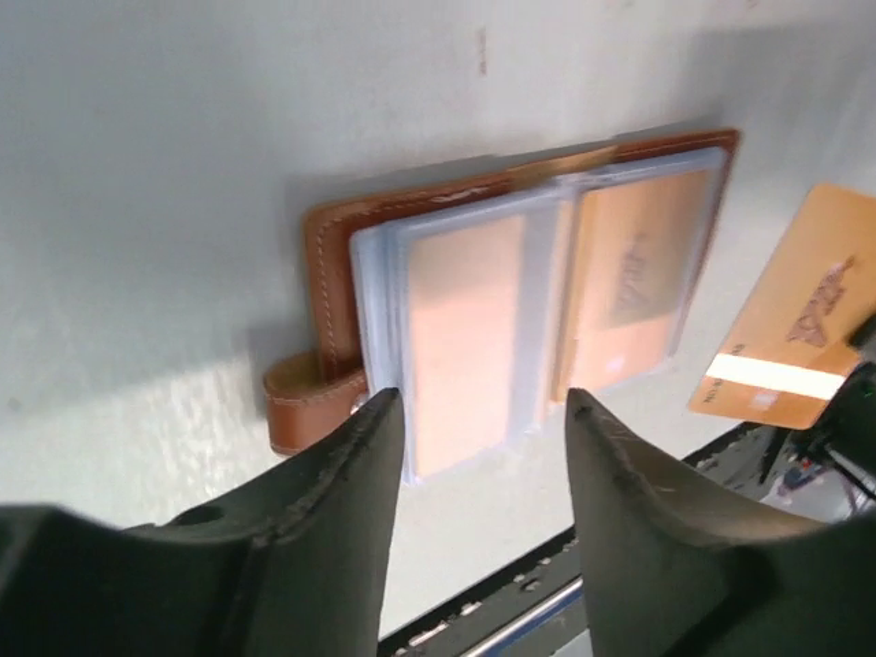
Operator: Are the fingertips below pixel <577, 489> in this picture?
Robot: no
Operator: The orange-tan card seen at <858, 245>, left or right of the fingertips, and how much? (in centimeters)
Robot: 11.7 right
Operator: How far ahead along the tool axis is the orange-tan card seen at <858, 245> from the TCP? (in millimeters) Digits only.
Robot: 55
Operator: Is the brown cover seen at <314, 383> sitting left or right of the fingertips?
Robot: left
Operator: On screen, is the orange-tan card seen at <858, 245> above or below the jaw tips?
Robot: above
